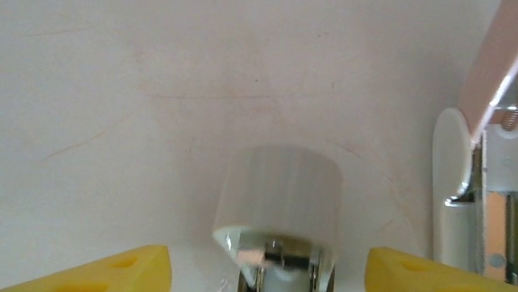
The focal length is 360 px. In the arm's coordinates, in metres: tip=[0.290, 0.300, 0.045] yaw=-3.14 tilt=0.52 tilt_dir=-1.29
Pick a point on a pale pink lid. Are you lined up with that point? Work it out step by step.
Pale pink lid: pixel (509, 47)
Spot straight below the gripper: (268, 264)
Offset right in the picture ≈ 0.052 m
Offset up in the picture ≈ 0.052 m
Picture right, in the arm's axes = (cos(yaw), sin(yaw)) = (cos(-3.14), sin(-3.14)) = (-1.000, -0.002)
Picture up, in the arm's axes = (-sin(yaw), cos(yaw)) = (0.002, -1.000)
Move = offset right × picture right + offset up × picture up = 0.052 × (-1.000, -0.002) + 0.052 × (0.002, -1.000) = (-0.052, -0.052) m
New position = tip + move = (0.290, 0.300) + (-0.052, -0.052) = (0.238, 0.248) m
Length of the move = √((-0.052)² + (-0.052)²) = 0.074 m
Lined up (within 0.02 m)? 0.074 ≥ 0.02, so no
